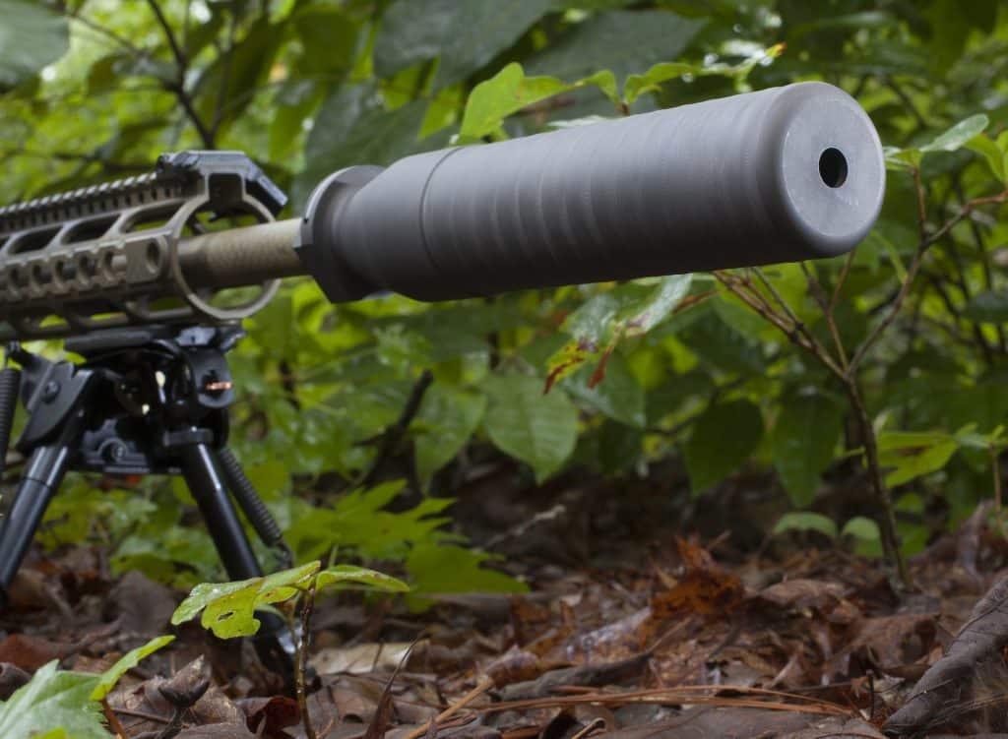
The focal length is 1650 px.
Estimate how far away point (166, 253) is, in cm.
48.8
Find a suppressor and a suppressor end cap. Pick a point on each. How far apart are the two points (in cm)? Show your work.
Suppressor: pixel (607, 200), depth ≈ 38.0 cm
Suppressor end cap: pixel (827, 167), depth ≈ 37.4 cm
Offset across the image ≈ 5.0 cm
Depth offset = 38.0 - 37.4 = 0.6 cm
Straight-line distance = √(offset across the image² + depth offset²) = √(5.0² + 0.6²) = 5.0 cm
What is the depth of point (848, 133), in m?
0.375
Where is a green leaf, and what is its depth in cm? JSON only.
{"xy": [266, 591], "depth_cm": 40.7}
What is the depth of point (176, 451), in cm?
52.3
